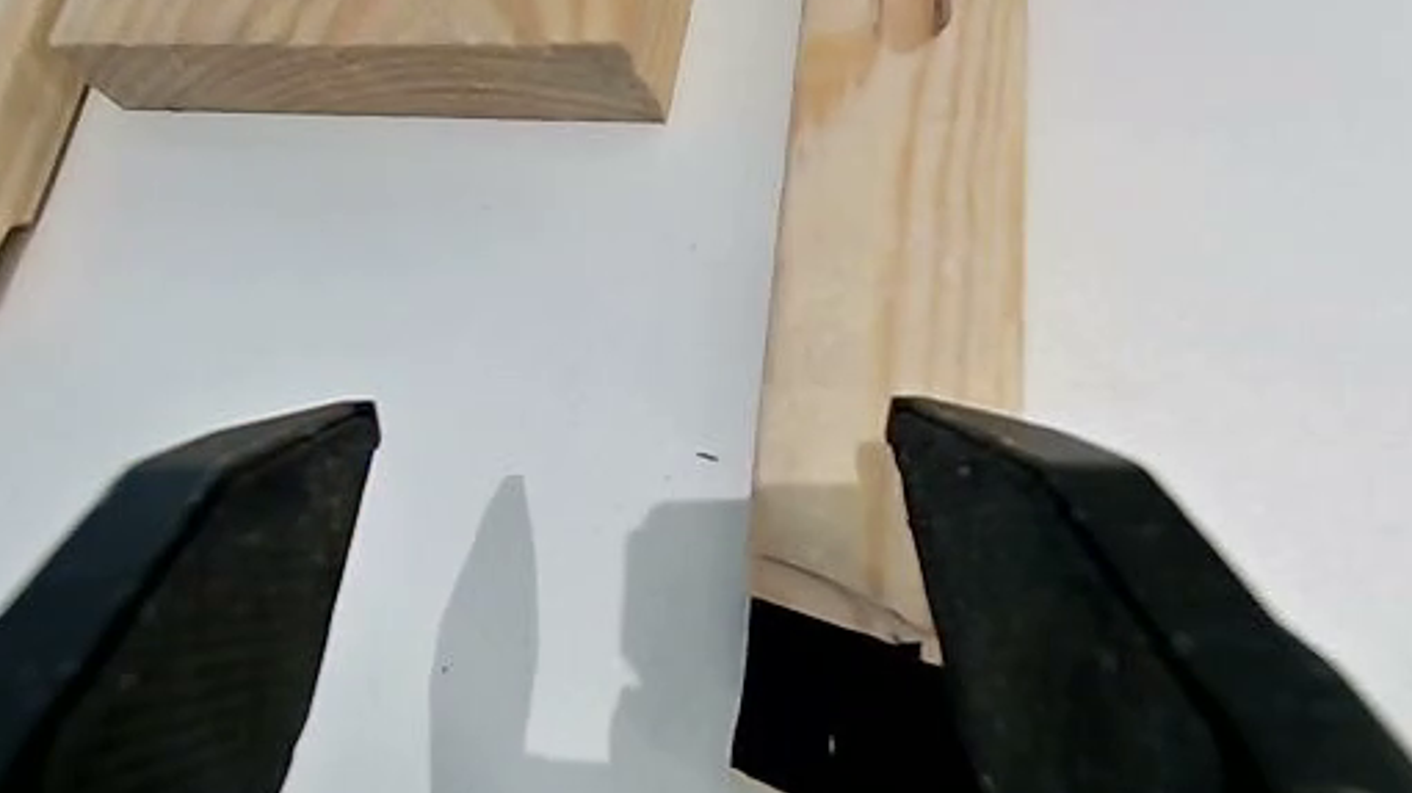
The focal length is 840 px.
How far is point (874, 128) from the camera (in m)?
0.13
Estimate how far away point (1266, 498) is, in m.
0.12
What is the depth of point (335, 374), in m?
0.17
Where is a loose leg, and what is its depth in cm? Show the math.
Location: (893, 186)
Edge pixels: (780, 231), (1020, 255)
Apparent size = √((1020 − 780)² + (255 − 231)²) = 241 px
Real size ≈ 3.5 cm
Distance from the camera = focal length × real size ÷ apparent size = 840 × 3.5 ÷ 241 = 12.2 cm
